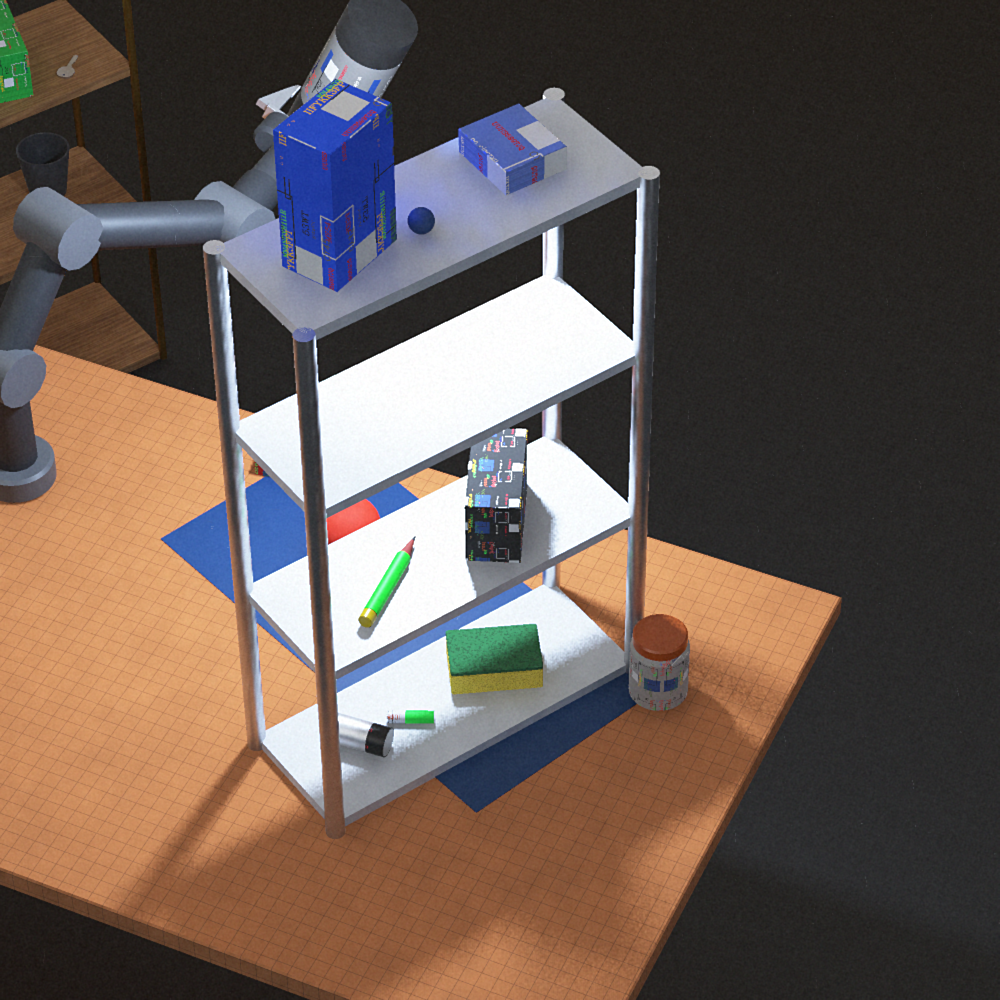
The estimated width of the sponge at pixel (494, 658) is 0.2 feet.
In camera coordinates, the battery at pixel (411, 716) has a depth of 11.6 feet.
From one end to the other, the sponge at pixel (494, 658) is roughly 0.3 feet.
